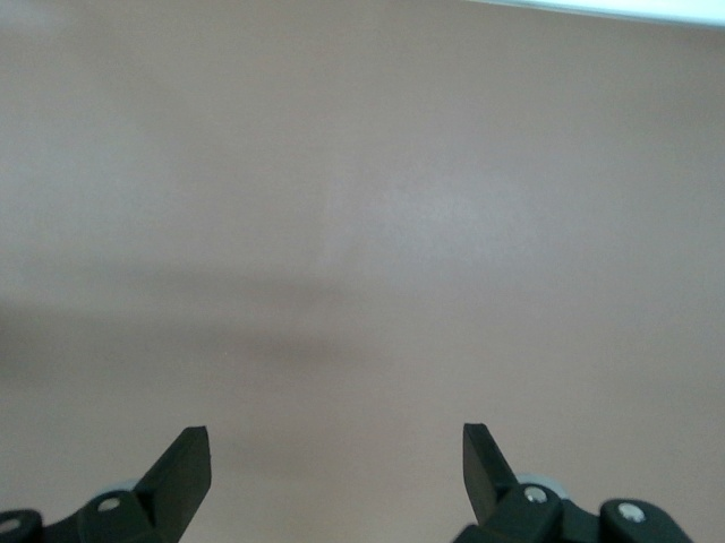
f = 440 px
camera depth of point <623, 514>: 0.09 m
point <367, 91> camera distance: 0.57 m
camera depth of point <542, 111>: 0.57 m
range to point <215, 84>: 0.58 m
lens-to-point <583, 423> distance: 0.59 m
